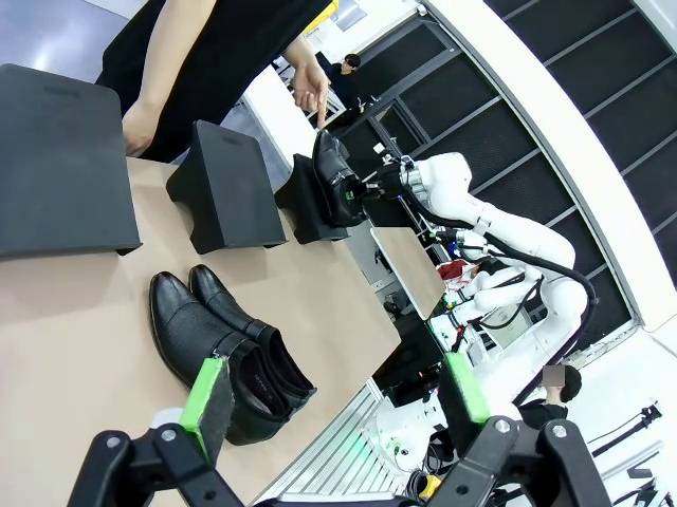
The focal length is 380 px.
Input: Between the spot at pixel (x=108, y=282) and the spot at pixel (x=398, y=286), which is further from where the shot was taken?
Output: the spot at pixel (x=398, y=286)
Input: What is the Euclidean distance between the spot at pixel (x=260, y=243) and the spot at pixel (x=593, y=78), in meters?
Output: about 4.23 m
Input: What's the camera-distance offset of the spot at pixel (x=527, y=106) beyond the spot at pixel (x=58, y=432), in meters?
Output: about 3.30 m
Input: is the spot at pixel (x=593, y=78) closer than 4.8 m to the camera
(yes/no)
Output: yes
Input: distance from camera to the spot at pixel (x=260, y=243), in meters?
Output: about 0.73 m
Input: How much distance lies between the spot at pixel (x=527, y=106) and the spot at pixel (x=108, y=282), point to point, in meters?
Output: about 4.27 m
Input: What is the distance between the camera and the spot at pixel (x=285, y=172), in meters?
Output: about 1.24 m
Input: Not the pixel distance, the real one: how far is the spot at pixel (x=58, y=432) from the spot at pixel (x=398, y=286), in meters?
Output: about 2.05 m
